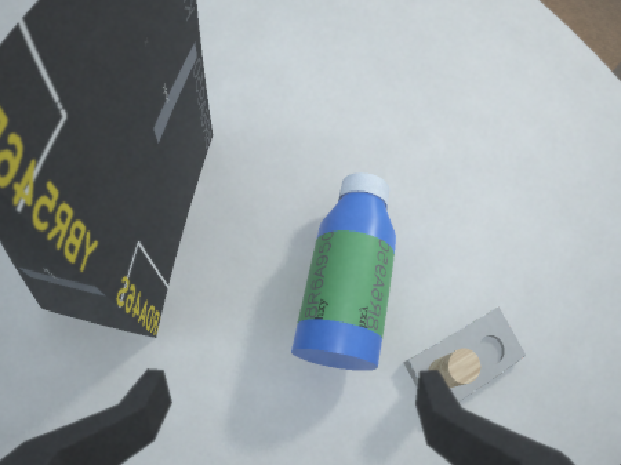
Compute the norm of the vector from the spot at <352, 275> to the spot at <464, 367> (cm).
8
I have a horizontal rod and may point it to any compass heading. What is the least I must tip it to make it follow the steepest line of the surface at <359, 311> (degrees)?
13
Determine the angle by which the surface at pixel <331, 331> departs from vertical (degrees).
74
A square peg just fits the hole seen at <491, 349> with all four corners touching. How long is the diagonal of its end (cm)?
2
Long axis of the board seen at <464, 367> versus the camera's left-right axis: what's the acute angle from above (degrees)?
25
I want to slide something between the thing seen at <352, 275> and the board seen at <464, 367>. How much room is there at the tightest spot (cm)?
2
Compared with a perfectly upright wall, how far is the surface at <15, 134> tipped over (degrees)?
0
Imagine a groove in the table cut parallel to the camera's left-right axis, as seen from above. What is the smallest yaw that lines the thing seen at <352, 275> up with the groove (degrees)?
78
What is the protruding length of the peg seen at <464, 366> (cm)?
3
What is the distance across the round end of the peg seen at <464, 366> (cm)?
2
